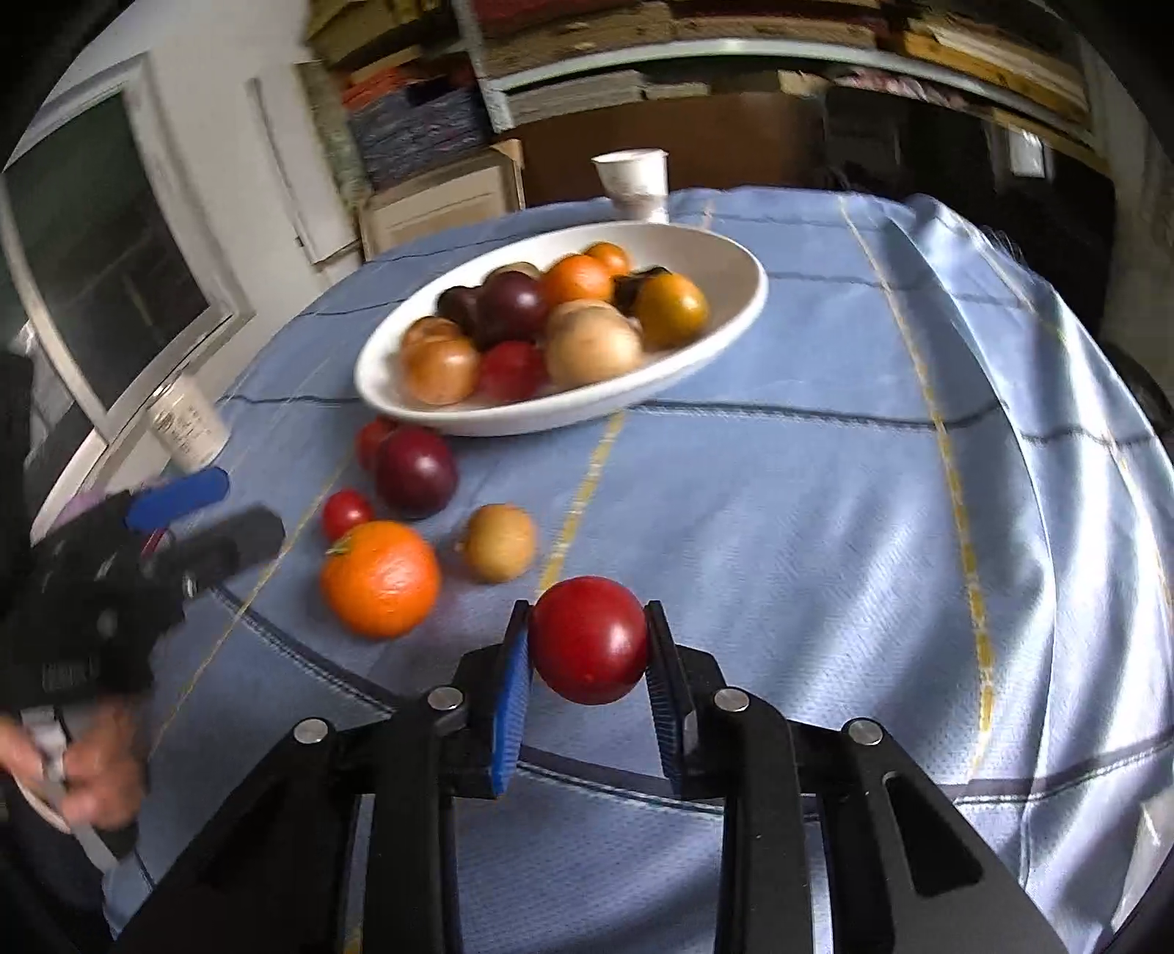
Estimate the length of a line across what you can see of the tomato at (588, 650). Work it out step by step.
Real span ~ 3.2 cm
Edge pixels: (588, 576), (588, 704)
Apparent span = 704 - 576 = 128 px
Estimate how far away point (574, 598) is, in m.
0.11
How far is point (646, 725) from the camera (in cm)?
12.3
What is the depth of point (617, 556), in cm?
16.5
